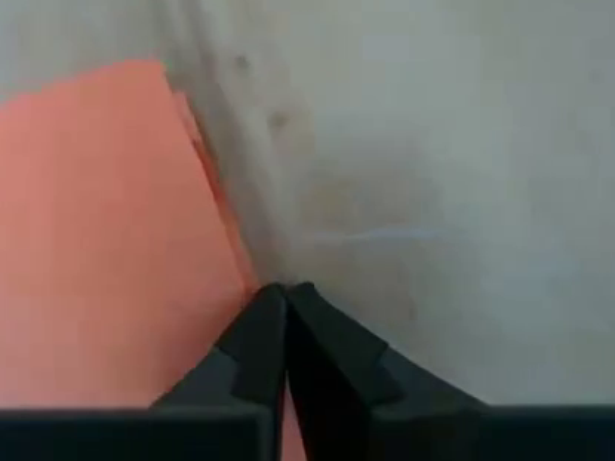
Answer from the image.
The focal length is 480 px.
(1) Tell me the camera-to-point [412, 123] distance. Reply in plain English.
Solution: I'd estimate 4.2 inches.
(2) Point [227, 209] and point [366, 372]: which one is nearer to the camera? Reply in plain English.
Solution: That would be point [366, 372].
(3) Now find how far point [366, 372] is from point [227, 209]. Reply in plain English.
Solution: Approximately 2.2 inches.
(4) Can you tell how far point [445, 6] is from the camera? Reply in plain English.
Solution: I'd estimate 4.1 inches.
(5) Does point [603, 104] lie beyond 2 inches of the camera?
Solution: Yep.
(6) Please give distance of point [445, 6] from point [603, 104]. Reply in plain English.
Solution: My estimate is 1.4 inches.
